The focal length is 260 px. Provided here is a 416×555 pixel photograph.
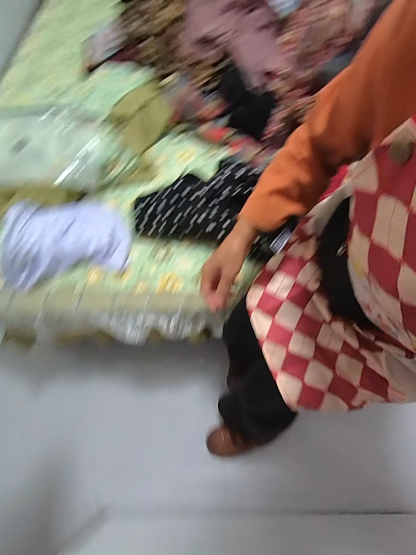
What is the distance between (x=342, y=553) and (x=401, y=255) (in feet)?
2.347

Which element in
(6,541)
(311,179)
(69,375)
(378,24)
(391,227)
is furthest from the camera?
(69,375)

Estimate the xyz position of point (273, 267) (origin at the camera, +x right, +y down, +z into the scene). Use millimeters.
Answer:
(131, -19, 514)

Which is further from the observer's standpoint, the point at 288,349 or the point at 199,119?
the point at 199,119

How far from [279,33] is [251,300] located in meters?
0.711

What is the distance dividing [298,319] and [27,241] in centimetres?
57.7

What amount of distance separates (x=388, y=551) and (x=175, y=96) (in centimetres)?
123.1

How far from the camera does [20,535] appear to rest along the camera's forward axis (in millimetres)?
669

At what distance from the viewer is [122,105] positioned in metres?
0.743

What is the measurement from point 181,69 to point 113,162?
1.114ft

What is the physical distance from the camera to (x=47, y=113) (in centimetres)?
67.5

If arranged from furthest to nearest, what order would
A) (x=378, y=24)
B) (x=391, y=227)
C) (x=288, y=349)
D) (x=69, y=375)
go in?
(x=69, y=375), (x=288, y=349), (x=378, y=24), (x=391, y=227)

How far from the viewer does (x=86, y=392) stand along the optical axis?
3.079ft

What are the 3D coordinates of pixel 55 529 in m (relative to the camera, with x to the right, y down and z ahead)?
(-0.409, 0.680, 0.695)

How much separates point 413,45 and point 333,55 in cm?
70.4

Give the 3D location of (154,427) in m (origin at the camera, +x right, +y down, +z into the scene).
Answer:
(-0.188, 0.541, 0.925)

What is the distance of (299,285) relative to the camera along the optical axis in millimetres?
476

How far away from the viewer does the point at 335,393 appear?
1.362 ft

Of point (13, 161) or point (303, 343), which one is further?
point (13, 161)

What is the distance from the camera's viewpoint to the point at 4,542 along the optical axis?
0.652m

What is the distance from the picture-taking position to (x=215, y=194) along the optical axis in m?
0.597

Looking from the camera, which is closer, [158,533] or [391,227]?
[391,227]

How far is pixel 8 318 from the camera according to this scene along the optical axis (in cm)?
61.8
